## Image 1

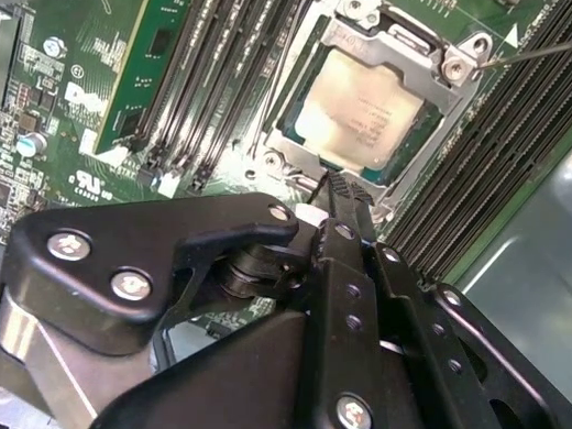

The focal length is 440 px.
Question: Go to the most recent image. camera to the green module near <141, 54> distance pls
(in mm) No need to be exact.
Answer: 154

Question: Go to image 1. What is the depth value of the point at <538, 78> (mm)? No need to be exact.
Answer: 173

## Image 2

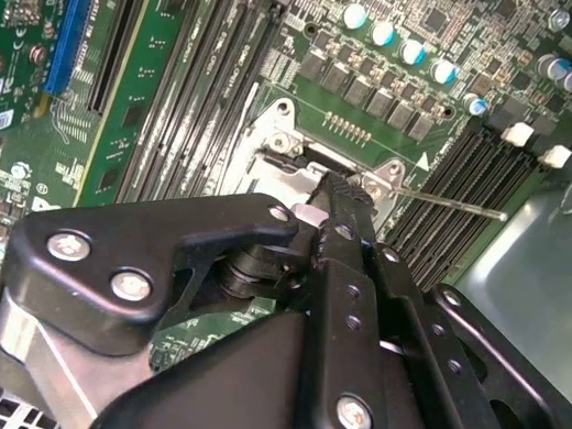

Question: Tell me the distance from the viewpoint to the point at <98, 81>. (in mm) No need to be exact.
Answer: 179

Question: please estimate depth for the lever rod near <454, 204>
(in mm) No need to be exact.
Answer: 196

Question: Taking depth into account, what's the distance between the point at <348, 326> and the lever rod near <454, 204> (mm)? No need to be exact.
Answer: 136

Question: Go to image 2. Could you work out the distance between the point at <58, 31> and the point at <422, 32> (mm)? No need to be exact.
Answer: 137

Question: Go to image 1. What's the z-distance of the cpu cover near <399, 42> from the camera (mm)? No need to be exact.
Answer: 161

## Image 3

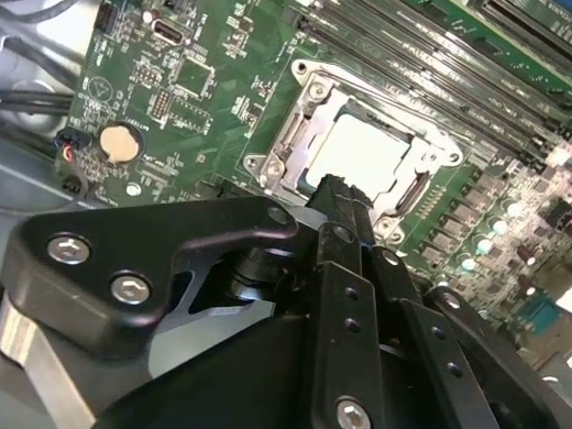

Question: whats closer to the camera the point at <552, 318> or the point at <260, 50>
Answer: point at <260, 50>

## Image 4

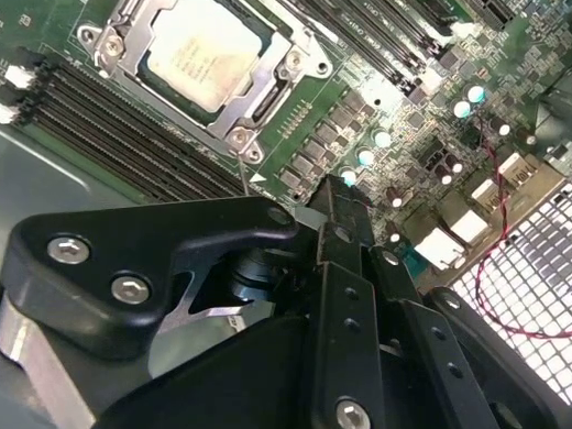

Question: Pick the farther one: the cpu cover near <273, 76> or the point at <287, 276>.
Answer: cpu cover near <273, 76>

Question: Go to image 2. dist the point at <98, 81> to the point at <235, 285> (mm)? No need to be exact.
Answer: 118

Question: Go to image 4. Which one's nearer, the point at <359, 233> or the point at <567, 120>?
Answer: point at <359, 233>

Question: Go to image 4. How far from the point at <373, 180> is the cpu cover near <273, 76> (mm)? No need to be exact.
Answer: 77

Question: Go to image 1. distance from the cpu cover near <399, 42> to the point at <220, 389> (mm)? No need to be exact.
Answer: 142

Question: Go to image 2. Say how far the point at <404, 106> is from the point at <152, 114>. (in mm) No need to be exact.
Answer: 104

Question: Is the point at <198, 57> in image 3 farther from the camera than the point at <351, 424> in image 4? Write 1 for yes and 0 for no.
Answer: 1

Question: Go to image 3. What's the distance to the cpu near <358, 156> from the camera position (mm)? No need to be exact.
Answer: 227

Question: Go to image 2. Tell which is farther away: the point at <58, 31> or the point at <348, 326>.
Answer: point at <58, 31>

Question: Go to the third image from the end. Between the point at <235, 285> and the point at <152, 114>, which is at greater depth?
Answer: point at <152, 114>

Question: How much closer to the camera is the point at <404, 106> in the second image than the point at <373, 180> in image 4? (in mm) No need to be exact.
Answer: 61

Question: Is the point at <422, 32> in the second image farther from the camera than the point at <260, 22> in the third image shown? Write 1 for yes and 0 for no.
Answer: 0

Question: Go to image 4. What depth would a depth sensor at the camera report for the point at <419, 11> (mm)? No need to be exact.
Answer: 195

